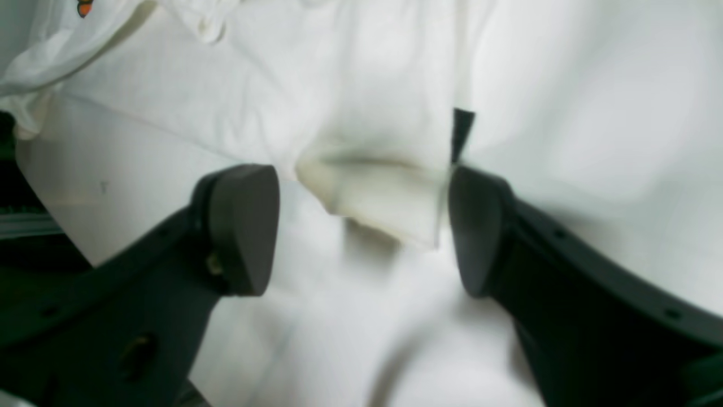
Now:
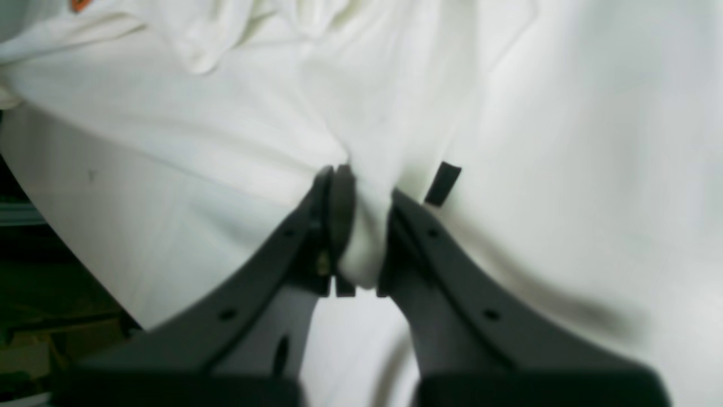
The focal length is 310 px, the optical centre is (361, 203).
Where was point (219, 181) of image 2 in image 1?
hidden
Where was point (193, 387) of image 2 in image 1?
on the gripper
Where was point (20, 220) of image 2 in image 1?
[43, 229]
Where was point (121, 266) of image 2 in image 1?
hidden
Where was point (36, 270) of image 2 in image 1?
[60, 277]
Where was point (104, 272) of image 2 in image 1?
hidden
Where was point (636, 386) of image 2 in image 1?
on the gripper
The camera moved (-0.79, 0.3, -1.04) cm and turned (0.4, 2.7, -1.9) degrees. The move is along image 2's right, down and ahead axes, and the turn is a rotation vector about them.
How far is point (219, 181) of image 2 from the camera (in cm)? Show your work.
In image 1: hidden, so can't triangulate
Depth ≈ 19.8 cm
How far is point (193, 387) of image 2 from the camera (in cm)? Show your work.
In image 1: it moves with the camera, so can't triangulate
Depth ≈ 3.8 cm
